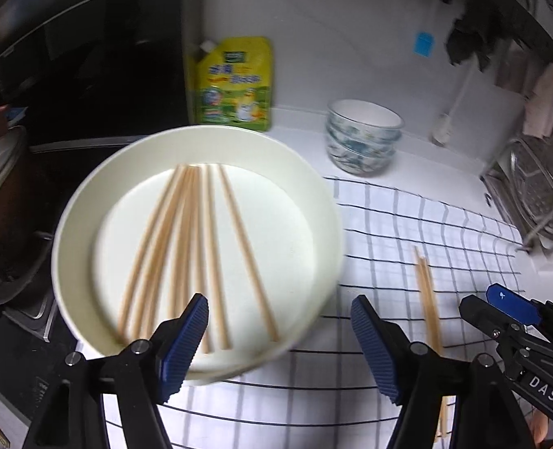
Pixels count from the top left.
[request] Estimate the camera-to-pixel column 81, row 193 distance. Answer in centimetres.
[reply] 21.6 centimetres
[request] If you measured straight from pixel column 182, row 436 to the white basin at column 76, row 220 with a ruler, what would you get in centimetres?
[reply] 24.5 centimetres
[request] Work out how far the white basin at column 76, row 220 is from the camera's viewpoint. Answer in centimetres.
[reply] 21.0 centimetres
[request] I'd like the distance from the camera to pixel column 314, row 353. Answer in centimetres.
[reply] 22.4 centimetres
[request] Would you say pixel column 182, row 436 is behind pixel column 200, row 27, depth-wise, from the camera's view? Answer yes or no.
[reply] No
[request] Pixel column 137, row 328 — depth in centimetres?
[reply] 19.3 centimetres
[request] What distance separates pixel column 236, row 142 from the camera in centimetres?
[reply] 30.7 centimetres
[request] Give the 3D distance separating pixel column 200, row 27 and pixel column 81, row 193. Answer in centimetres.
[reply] 31.3 centimetres
